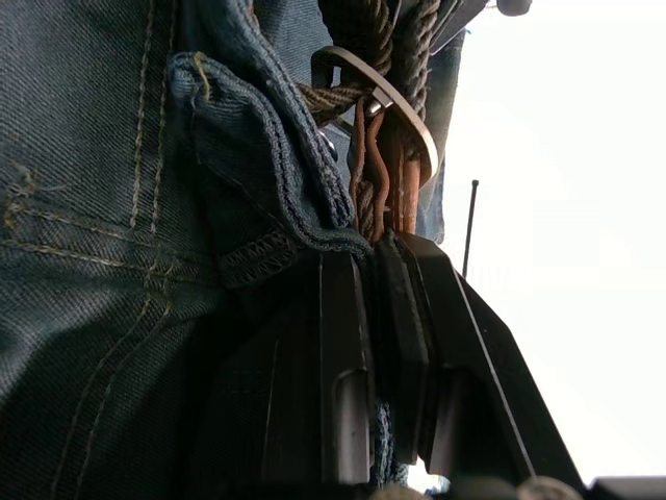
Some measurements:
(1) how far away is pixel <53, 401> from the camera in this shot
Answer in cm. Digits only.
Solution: 6.7
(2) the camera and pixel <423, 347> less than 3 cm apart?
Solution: No
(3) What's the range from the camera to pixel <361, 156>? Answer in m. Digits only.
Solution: 0.087
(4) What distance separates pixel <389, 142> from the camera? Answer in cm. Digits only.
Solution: 9.1
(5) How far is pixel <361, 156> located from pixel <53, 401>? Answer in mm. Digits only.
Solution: 71
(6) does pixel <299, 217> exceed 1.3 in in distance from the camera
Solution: Yes
